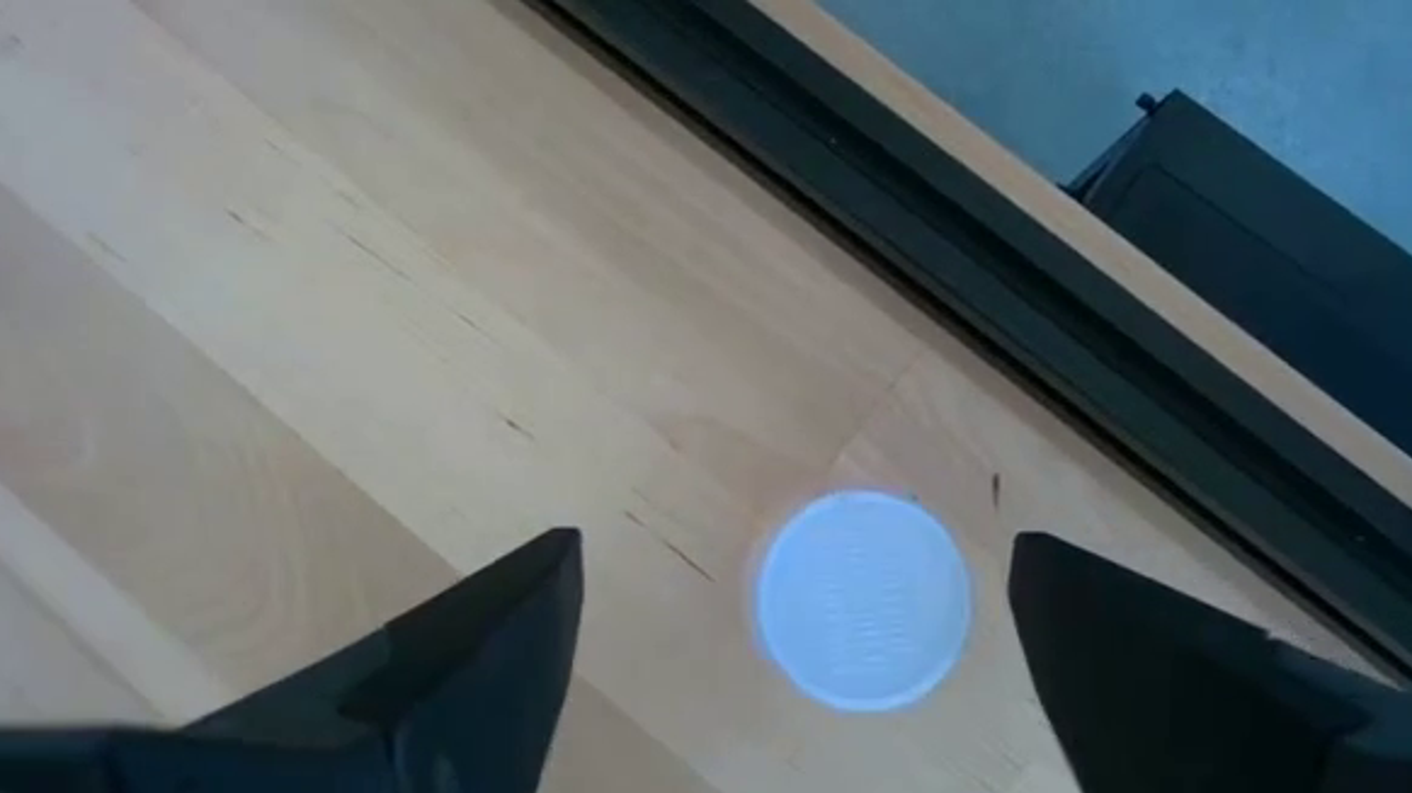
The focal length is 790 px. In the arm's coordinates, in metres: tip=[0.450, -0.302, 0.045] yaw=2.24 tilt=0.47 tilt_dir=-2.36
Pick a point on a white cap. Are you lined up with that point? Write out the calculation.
White cap: at (864, 578)
Spot straight below the gripper: (803, 562)
Gap right in the picture ≈ 0.007 m
Gap up in the picture ≈ -0.001 m
Picture right, in the arm's axes = (cos(yaw), sin(yaw)) = (cos(2.24), sin(2.24)) = (-0.620, 0.784)
Picture up, in the arm's axes = (-sin(yaw), cos(yaw)) = (-0.784, -0.620)
Move = gap right × picture right + gap up × picture up = 0.007 × (-0.620, 0.784) + (-0.001) × (-0.784, -0.620) = (-0.004, 0.006) m
New position = tip + move = (0.450, -0.302) + (-0.004, 0.006) = (0.446, -0.296) m
Length of the move = √((-0.004)² + 0.006²) = 0.007 m
Lined up (within 0.02 m)? 0.007 < 0.02, so yes
